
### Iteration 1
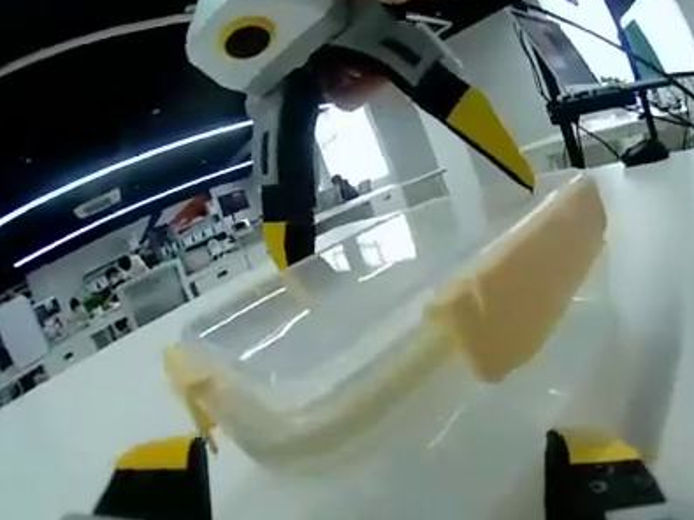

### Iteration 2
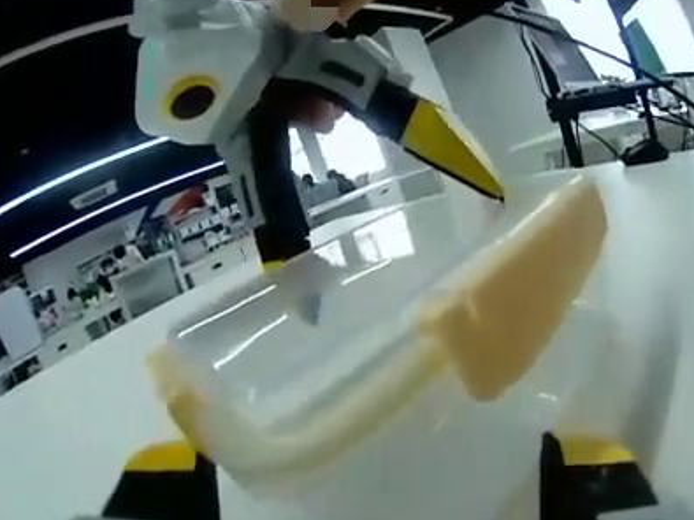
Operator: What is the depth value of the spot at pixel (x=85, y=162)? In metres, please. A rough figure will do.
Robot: 3.6 m.
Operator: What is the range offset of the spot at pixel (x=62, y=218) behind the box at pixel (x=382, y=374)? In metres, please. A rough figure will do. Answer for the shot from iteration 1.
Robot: 4.3 m.
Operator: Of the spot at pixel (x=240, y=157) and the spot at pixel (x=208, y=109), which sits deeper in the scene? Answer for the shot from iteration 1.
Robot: The spot at pixel (x=240, y=157).
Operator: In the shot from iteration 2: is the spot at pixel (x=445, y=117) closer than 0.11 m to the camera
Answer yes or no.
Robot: No.
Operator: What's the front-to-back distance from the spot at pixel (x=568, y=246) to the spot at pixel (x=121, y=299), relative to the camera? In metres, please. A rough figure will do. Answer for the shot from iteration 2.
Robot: 1.7 m.
